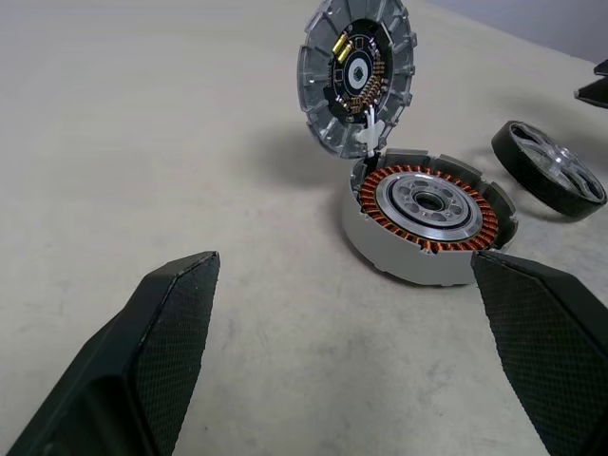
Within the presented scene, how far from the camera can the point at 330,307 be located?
0.132 m

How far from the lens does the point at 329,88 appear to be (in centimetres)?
14.4

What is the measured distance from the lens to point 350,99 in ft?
0.503

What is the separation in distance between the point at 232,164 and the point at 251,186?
0.063 ft

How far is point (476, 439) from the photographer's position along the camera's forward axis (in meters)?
0.098

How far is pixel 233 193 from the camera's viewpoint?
17.1cm

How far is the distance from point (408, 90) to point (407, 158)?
0.101ft

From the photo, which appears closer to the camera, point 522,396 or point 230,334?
point 522,396

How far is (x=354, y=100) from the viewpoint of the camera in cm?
15.4

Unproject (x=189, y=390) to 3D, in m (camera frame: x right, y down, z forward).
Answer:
(-0.024, 0.034, 0.079)

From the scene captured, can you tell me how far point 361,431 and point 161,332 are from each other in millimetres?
66

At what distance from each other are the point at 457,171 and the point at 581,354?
0.125 metres

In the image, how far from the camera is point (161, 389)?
64 millimetres

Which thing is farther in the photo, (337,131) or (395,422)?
(337,131)

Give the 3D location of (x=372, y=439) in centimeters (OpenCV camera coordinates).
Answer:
(1.9, 5.5, 9.9)

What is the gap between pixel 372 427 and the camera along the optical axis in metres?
0.101

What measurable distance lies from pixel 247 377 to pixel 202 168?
110 millimetres

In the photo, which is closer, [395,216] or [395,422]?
[395,422]

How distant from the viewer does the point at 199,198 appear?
166 mm

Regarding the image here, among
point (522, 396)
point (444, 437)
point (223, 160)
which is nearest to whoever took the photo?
point (522, 396)

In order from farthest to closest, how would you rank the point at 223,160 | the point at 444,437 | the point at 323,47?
the point at 223,160 → the point at 323,47 → the point at 444,437

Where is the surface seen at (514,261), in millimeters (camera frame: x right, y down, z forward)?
(49, 6, 84)

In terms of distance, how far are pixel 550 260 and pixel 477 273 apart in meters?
0.097
